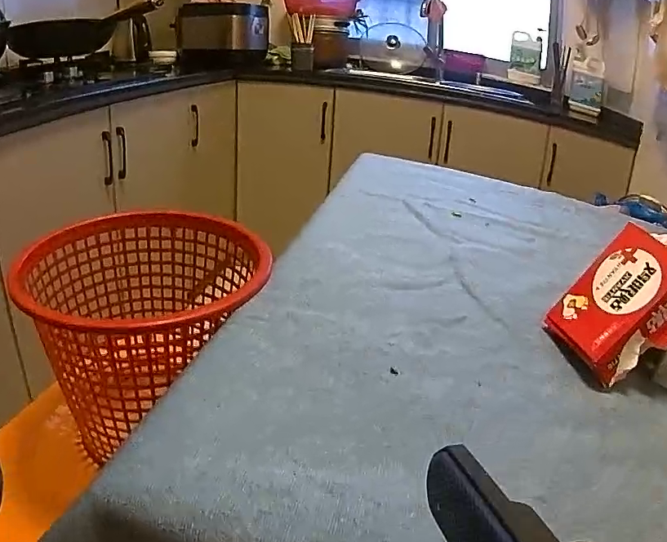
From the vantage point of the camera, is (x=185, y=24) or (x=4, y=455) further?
(x=185, y=24)

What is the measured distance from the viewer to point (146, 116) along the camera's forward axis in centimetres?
116.1

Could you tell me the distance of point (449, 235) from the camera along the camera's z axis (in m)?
0.50

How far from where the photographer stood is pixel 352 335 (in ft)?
1.02

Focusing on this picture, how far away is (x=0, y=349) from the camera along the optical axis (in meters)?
0.79

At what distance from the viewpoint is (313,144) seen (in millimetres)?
1707

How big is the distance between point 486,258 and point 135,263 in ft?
1.11

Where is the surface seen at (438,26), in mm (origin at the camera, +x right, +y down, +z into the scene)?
(480, -999, 1882)

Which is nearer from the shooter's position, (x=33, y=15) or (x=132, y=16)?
(x=132, y=16)

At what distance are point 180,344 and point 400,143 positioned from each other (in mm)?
1452

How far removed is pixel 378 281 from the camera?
1.266ft

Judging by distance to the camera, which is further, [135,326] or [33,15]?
[33,15]

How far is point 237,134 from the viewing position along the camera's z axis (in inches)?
68.49

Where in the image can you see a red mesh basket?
(138, 322)

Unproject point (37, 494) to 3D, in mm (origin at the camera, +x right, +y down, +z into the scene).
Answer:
(-243, 191, 340)

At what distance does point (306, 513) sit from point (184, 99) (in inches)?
53.03

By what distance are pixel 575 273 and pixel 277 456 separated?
0.38m

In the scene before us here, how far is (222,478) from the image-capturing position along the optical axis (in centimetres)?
19.4
